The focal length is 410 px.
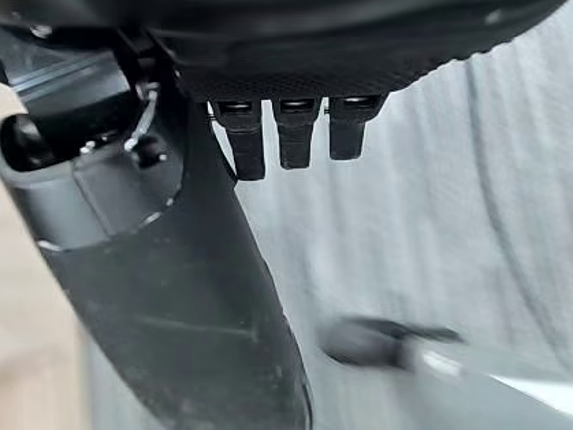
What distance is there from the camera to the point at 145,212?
0.197ft

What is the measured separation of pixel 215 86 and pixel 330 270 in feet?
1.823

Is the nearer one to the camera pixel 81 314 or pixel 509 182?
pixel 81 314

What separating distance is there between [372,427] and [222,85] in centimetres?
61.1

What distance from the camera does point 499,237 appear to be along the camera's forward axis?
593 millimetres

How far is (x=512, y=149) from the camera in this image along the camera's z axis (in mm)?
604

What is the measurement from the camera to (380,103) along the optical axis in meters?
0.111

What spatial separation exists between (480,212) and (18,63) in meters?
0.623

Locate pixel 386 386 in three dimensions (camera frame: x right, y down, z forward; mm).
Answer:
(133, 232, 583)

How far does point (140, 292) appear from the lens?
2.61 inches

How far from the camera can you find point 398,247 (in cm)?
60.1

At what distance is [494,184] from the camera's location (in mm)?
600

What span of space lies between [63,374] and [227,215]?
2.008ft

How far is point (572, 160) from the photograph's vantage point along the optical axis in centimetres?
59.8

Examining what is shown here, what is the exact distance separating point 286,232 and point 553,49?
45.3 centimetres

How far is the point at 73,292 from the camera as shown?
0.210 feet

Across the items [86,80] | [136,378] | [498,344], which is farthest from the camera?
[498,344]

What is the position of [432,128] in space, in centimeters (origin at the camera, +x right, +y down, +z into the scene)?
(20.7, -12.5, 61.4)

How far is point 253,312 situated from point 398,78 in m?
0.048

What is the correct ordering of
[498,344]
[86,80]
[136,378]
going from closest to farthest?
[86,80], [136,378], [498,344]

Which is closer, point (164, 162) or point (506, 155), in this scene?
point (164, 162)

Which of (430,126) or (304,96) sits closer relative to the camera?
(304,96)

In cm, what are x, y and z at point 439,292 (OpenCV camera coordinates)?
(20.6, 10.5, 59.0)
